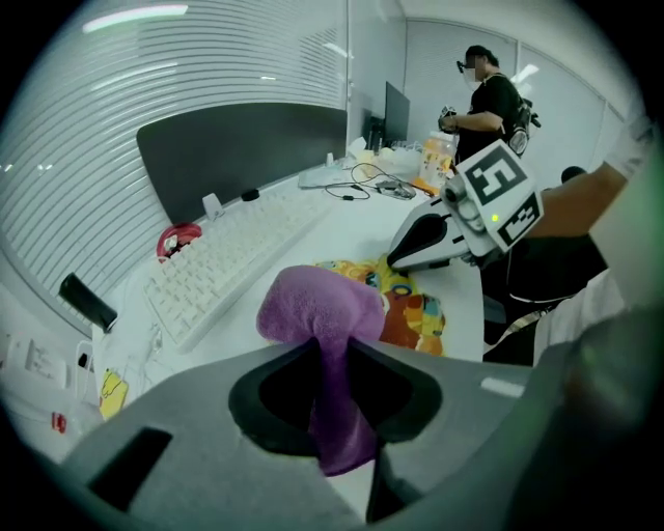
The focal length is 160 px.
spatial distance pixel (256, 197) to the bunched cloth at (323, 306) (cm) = 42
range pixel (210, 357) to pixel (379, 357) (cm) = 18
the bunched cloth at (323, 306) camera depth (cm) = 10
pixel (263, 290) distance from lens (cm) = 20
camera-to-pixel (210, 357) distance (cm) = 13
